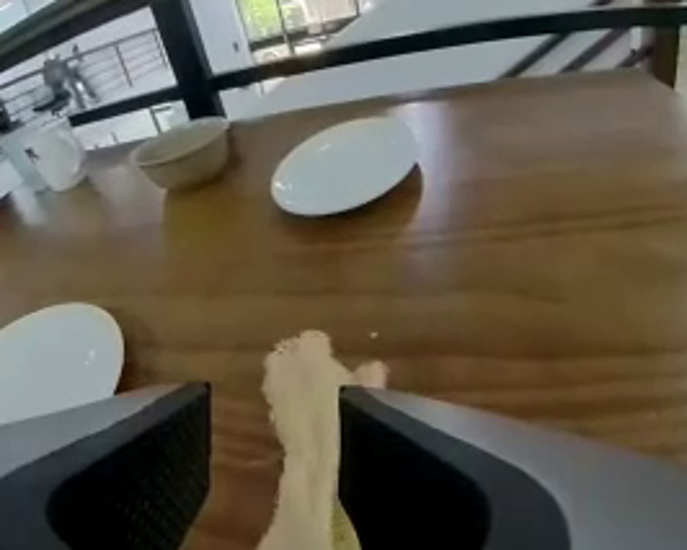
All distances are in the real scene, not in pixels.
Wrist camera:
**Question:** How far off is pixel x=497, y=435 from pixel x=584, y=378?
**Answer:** 11.0cm

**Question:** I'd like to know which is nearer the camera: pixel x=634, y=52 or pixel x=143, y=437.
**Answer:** pixel x=143, y=437

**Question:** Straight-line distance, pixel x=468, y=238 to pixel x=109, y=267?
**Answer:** 28.2cm

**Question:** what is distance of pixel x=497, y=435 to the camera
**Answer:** 8.5cm

